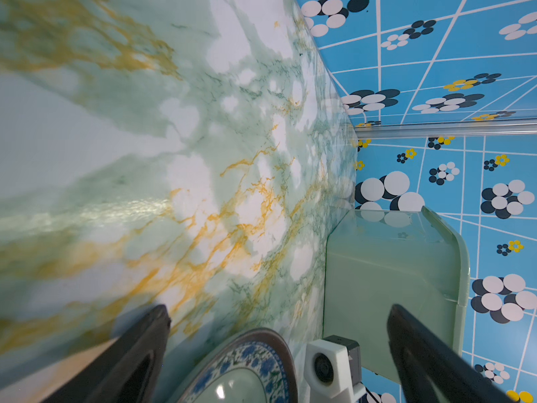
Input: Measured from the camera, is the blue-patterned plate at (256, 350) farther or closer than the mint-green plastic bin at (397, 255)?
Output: Closer
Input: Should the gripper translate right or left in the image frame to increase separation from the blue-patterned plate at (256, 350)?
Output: Right
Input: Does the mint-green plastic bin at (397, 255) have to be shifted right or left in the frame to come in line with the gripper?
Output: Left
